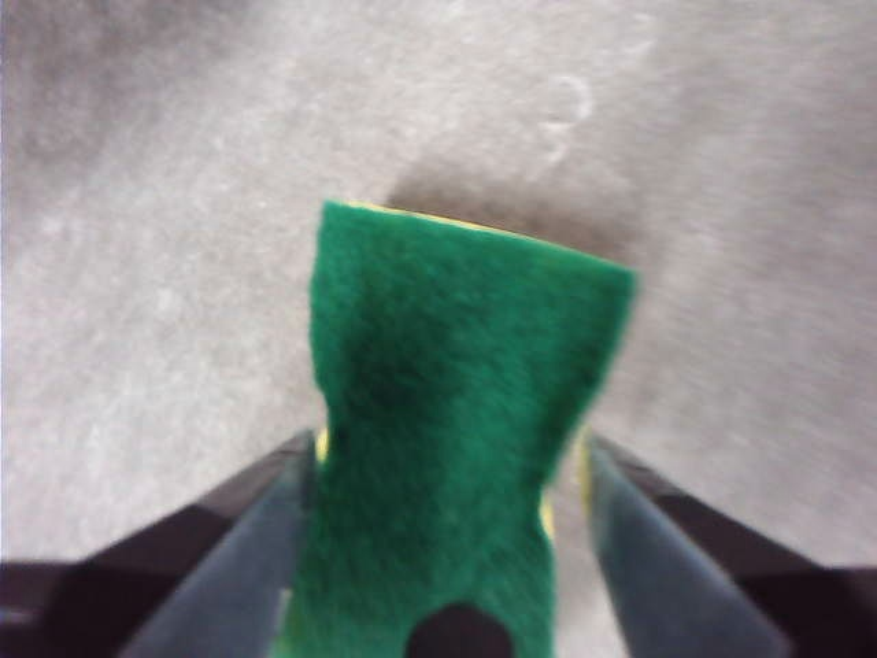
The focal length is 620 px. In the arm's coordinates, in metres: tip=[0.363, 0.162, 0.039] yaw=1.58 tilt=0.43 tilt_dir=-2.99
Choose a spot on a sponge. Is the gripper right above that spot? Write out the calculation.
Sponge: pixel (463, 339)
Spot straight below the gripper: (448, 446)
Offset right in the image ≈ 0.003 m
Offset up in the image ≈ 0.023 m
Image right, in the arm's axes = (cos(yaw), sin(yaw)) = (cos(1.58), sin(1.58)) = (-0.009, 1.000)
Image up, in the arm's axes = (-sin(yaw), cos(yaw)) = (-1.000, -0.009)
Move = offset right · image right + offset up · image up = 0.003 · (-0.009, 1.000) + 0.023 · (-1.000, -0.009) = (-0.023, 0.003) m
Target = tip + move = (0.363, 0.162) + (-0.023, 0.003) = (0.340, 0.165) m
Length of the move = √((-0.023)² + 0.003²) = 0.023 m
Lined up (within 0.02 m)? 0.023 ≥ 0.02, so no
